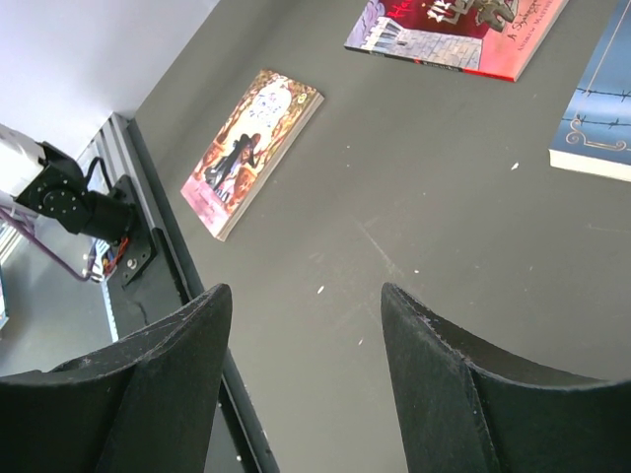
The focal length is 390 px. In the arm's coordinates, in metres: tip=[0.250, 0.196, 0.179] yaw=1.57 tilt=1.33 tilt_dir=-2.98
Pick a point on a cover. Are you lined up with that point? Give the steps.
Cover: pixel (478, 36)
Going straight down, the gripper lands at: (433, 346)
Gap right in the picture ≈ 0.075 m
Gap up in the picture ≈ 0.253 m
Picture right, in the arm's axes = (cos(yaw), sin(yaw)) = (cos(1.57), sin(1.57)) = (0.001, 1.000)
Picture up, in the arm's axes = (-sin(yaw), cos(yaw)) = (-1.000, 0.001)
Move = gap right · picture right + gap up · picture up = 0.075 · (0.001, 1.000) + 0.253 · (-1.000, 0.001) = (-0.253, 0.075) m
Goal = tip + move = (0.250, 0.196) + (-0.253, 0.075) = (-0.003, 0.271) m
Length of the move = √((-0.253)² + 0.075²) = 0.264 m
Lined up (within 0.02 m)? 0.264 ≥ 0.02, so no
